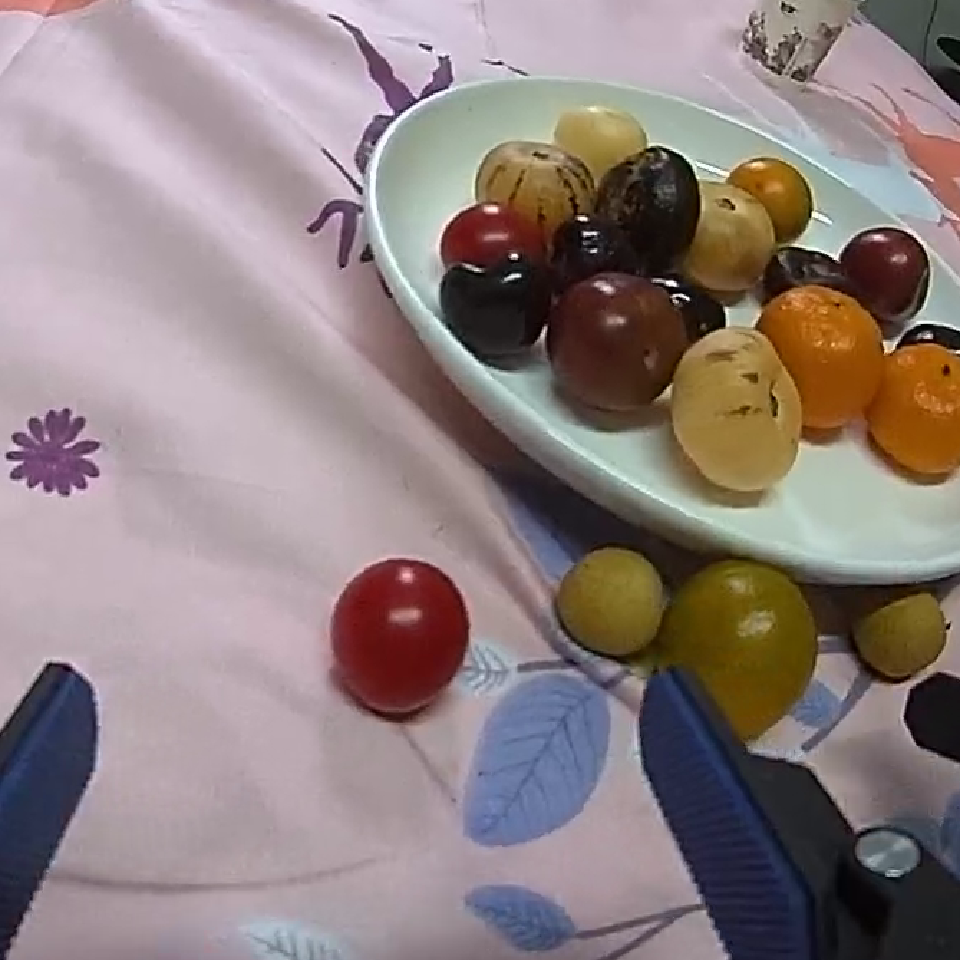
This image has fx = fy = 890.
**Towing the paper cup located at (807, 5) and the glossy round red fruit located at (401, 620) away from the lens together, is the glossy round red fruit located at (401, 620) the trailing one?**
yes

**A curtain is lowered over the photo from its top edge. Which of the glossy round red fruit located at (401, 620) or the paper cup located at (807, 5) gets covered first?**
the paper cup

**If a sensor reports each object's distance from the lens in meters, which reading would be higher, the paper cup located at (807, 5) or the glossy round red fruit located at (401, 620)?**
the paper cup

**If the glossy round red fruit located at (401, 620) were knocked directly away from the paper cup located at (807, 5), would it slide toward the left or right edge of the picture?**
left

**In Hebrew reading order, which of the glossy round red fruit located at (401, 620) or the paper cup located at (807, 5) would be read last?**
the glossy round red fruit

